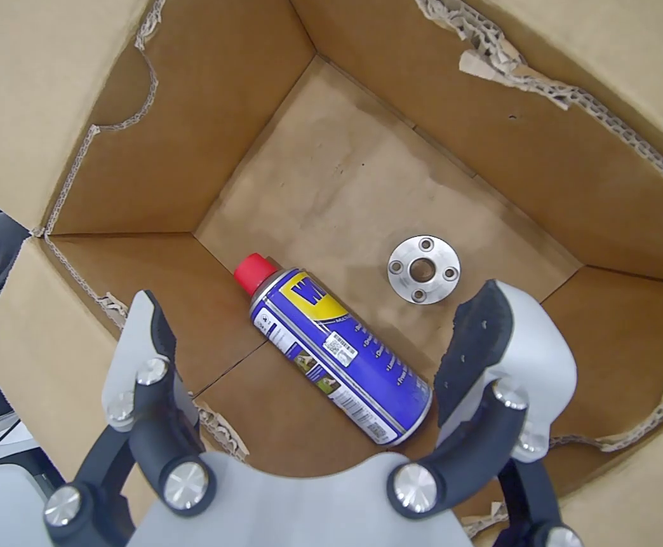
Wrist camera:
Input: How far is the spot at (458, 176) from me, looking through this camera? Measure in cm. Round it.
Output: 26cm.
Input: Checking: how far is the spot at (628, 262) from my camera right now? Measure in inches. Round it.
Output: 7in.
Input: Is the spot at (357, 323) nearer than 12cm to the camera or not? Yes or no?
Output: No.
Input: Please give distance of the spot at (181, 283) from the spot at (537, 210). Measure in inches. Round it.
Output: 11in.
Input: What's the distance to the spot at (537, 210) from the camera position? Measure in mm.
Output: 222mm.
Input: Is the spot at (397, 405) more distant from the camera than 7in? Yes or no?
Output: Yes.
